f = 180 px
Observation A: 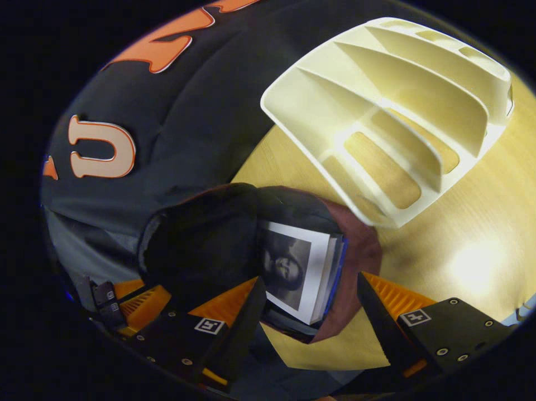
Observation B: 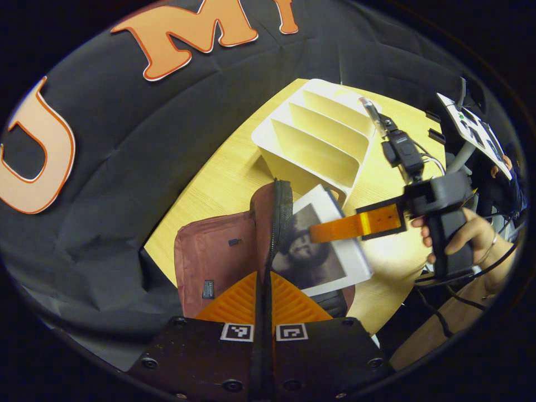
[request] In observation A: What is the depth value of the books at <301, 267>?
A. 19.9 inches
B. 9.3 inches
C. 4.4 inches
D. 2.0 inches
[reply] B
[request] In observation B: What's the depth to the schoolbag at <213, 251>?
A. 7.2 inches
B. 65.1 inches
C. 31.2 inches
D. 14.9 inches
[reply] D
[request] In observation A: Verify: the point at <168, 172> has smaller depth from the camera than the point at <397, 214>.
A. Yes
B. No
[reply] B
